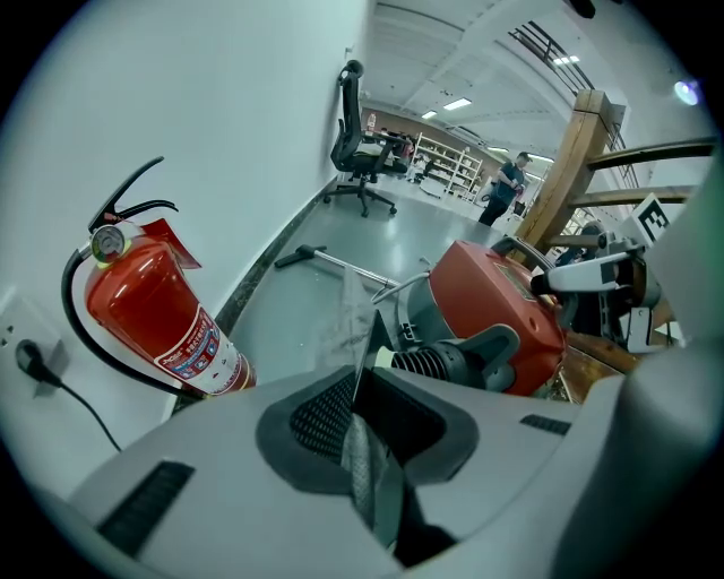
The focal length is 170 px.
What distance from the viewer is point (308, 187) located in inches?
40.39

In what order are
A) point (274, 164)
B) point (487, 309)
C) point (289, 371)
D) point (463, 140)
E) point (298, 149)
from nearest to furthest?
point (487, 309), point (289, 371), point (274, 164), point (298, 149), point (463, 140)

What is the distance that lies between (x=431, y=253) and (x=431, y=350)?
3.761ft

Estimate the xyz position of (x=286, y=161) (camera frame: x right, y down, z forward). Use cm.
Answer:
(-32.8, -55.1, 61.5)

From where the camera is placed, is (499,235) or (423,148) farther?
(423,148)

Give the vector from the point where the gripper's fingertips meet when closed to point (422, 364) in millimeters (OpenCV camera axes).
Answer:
(39, 7, 11)

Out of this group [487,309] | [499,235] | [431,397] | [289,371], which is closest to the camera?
[431,397]

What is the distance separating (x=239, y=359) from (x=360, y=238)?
94.0 cm

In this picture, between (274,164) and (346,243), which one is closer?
(274,164)

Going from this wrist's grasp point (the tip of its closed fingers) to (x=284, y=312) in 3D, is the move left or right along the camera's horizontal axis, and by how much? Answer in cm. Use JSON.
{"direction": "left", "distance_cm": 27.3}

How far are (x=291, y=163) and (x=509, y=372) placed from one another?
97.4 centimetres

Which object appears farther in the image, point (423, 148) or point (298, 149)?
point (423, 148)

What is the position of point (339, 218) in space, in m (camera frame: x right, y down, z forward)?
(-0.162, -0.511, 1.232)

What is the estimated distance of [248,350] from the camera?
434 mm

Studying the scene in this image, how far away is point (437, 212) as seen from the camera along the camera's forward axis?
2.150 metres

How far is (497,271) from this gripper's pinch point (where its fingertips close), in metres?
0.164

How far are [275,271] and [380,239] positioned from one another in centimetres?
71.7

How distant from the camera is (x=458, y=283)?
16.8cm

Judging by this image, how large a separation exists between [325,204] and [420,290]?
4.703 feet

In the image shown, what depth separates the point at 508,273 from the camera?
174 millimetres

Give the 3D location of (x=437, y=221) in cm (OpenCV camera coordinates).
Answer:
(87.6, -75.4, 180.4)

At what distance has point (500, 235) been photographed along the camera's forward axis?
2.370m

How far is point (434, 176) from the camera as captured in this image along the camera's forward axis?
17.198ft

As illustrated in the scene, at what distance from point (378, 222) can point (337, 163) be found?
57.8cm

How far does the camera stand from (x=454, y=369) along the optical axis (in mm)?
115

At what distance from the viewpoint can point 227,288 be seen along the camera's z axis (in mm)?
440

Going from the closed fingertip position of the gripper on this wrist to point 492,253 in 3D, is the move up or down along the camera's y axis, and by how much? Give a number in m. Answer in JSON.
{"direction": "up", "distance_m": 0.097}
